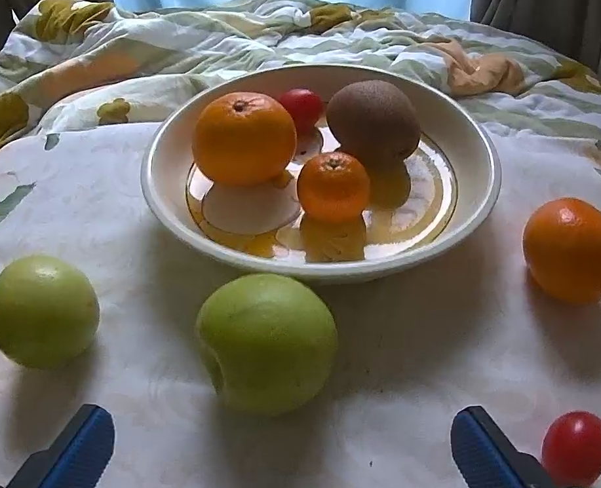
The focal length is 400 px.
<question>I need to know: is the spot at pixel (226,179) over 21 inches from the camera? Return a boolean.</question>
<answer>false</answer>
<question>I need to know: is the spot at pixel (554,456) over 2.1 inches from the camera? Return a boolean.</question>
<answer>true</answer>
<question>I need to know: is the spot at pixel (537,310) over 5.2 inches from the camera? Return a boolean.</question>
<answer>true</answer>
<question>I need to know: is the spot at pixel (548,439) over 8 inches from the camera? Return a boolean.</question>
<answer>false</answer>
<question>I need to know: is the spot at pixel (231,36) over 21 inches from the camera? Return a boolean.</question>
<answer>true</answer>
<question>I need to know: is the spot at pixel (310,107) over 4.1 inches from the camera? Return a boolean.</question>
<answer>true</answer>
